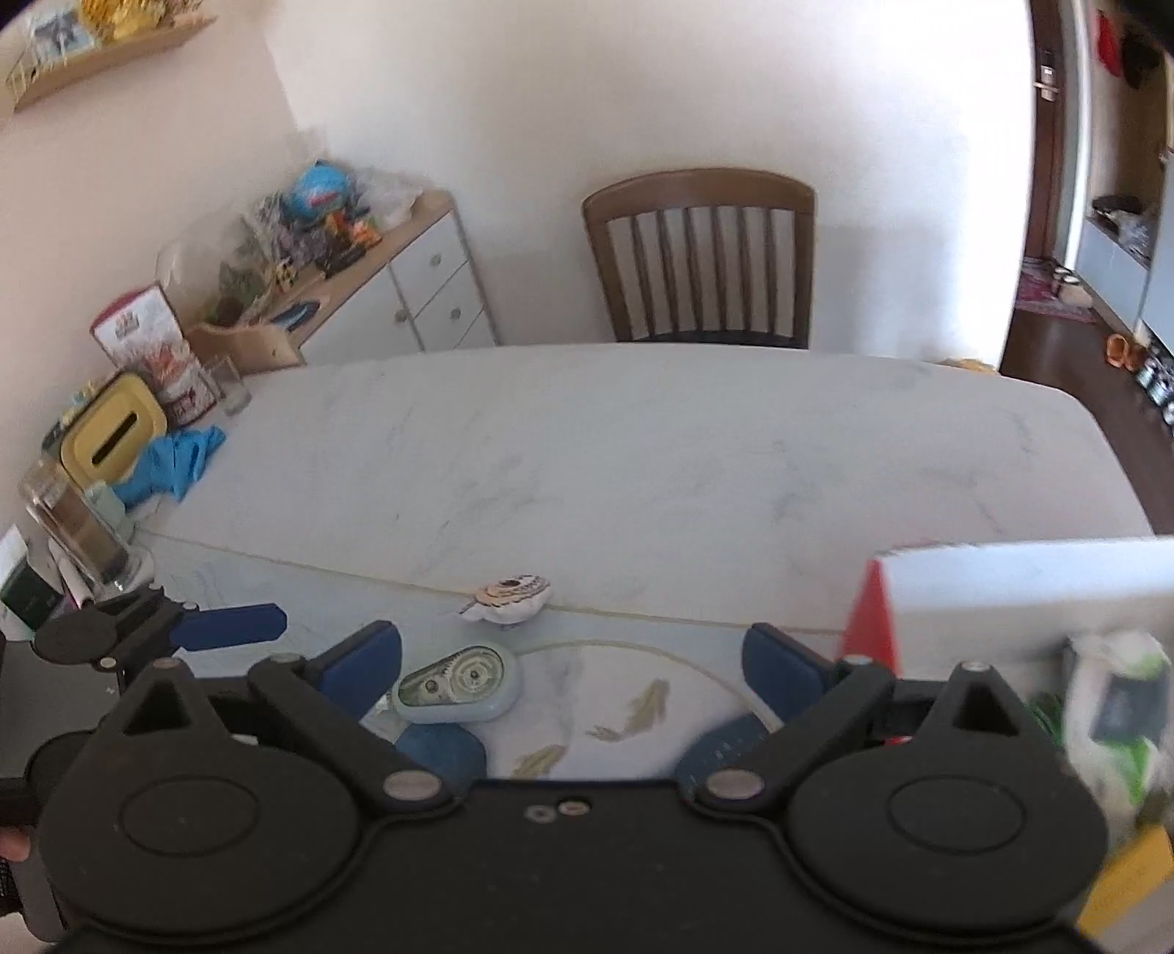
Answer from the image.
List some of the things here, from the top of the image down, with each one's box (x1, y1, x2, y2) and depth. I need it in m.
- wooden chair: [583, 168, 816, 349]; 1.020 m
- white drawer cabinet: [300, 205, 496, 365]; 1.048 m
- red and white bag: [91, 285, 216, 429]; 0.578 m
- clear drinking glass: [205, 355, 251, 416]; 0.659 m
- blue cloth: [112, 426, 226, 510]; 0.554 m
- white seashell: [460, 575, 553, 625]; 0.313 m

